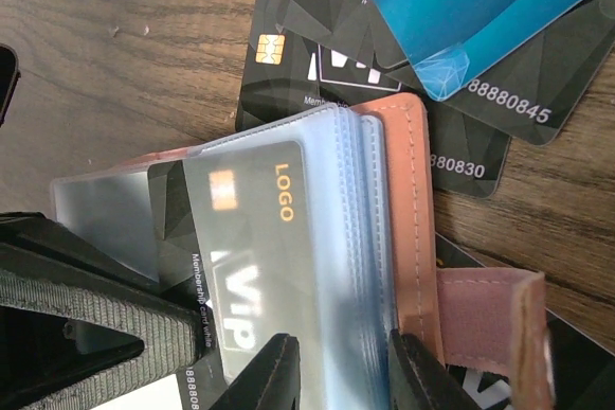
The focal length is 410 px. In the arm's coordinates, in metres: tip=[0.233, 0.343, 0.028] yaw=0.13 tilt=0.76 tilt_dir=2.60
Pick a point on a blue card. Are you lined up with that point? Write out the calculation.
Blue card: pixel (457, 12)
Spot straight below the gripper: (350, 354)
Offset right in the picture ~ 0.023 m
Offset up in the picture ~ 0.077 m
Picture right, in the arm's axes = (cos(yaw), sin(yaw)) = (cos(0.13), sin(0.13)) = (0.992, 0.130)
Picture up, in the arm's axes = (-sin(yaw), cos(yaw)) = (-0.130, 0.992)
Move = offset right * picture right + offset up * picture up = 0.023 * (0.992, 0.130) + 0.077 * (-0.130, 0.992) = (0.013, 0.079) m
Target = tip + move = (0.233, 0.343) + (0.013, 0.079) = (0.246, 0.422) m
Distance to move = sqrt(0.013**2 + 0.079**2) = 0.080 m
Lined up (within 0.02 m)? 0.080 >= 0.02, so no
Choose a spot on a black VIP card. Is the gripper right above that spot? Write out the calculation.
Black VIP card: pixel (292, 75)
Spot straight below the gripper: (350, 354)
Offset right in the picture ~ -0.027 m
Offset up in the picture ~ 0.073 m
Picture right, in the arm's axes = (cos(yaw), sin(yaw)) = (cos(0.13), sin(0.13)) = (0.992, 0.130)
Picture up, in the arm's axes = (-sin(yaw), cos(yaw)) = (-0.130, 0.992)
Move = offset right * picture right + offset up * picture up = -0.027 * (0.992, 0.130) + 0.073 * (-0.130, 0.992) = (-0.036, 0.069) m
Target = tip + move = (0.233, 0.343) + (-0.036, 0.069) = (0.197, 0.412) m
Distance to move = sqrt((-0.036)**2 + 0.069**2) = 0.078 m
Lined up (within 0.02 m)? 0.078 >= 0.02, so no
